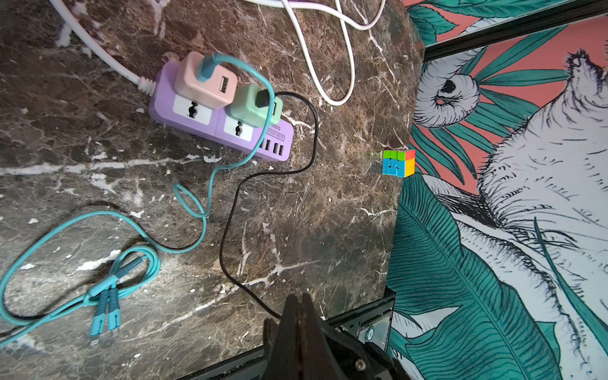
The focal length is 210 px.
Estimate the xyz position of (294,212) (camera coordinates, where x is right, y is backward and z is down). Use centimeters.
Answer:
(-0.6, -34.9, 4.3)

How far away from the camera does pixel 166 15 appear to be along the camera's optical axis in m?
0.208

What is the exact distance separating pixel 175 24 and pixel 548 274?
770 millimetres

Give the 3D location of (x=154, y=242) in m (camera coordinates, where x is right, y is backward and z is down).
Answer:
(-0.147, -0.216, 0.055)

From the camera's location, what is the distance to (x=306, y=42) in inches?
12.90

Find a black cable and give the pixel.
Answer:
(231, 214)

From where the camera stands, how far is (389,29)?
1.610 feet

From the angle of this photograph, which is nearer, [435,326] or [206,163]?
[206,163]

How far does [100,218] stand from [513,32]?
912 mm

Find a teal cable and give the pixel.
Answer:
[122,270]

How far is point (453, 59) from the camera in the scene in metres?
0.653

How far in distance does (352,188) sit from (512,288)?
1.424 ft

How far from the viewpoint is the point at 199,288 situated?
25.6 centimetres

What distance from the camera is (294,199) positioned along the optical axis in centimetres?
34.5

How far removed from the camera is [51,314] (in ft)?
0.557

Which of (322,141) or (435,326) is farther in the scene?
(435,326)

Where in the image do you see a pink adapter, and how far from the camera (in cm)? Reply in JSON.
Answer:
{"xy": [205, 85], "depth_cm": 16.6}

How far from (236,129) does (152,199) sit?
4.30 inches

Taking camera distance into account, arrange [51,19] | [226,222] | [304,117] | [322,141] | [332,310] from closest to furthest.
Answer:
[51,19]
[226,222]
[304,117]
[322,141]
[332,310]

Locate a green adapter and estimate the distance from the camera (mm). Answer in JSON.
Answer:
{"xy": [255, 104], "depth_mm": 196}

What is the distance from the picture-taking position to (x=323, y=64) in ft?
1.174
